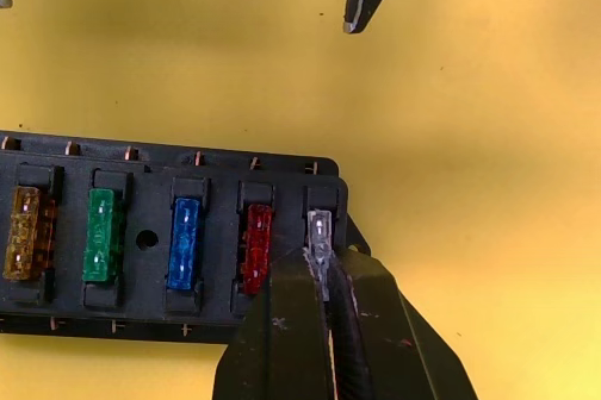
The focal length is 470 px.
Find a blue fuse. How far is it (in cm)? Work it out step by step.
Location: (183, 258)
Edge pixels: (179, 290), (189, 197)
Apparent span = sqrt((189 - 179)**2 + (290 - 197)**2) = 94 px
True span ~ 2.1 cm
Distance = focal length * true span / apparent span = 470 * 2.1 / 94 = 10.5 cm
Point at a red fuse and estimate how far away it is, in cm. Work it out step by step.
Location: (259, 213)
Edge pixels: (251, 295), (262, 205)
Apparent span = sqrt((262 - 251)**2 + (295 - 205)**2) = 91 px
True span ~ 2.0 cm
Distance = focal length * true span / apparent span = 470 * 2.0 / 91 = 10.3 cm
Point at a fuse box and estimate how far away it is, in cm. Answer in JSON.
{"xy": [63, 235], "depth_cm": 10.4}
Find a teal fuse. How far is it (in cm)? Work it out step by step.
Location: (103, 252)
Edge pixels: (100, 281), (108, 189)
Apparent span = sqrt((108 - 100)**2 + (281 - 189)**2) = 92 px
True span ~ 2.0 cm
Distance = focal length * true span / apparent span = 470 * 2.0 / 92 = 10.2 cm
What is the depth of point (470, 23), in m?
0.143
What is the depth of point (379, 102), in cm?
13.9
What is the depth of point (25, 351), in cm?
12.2
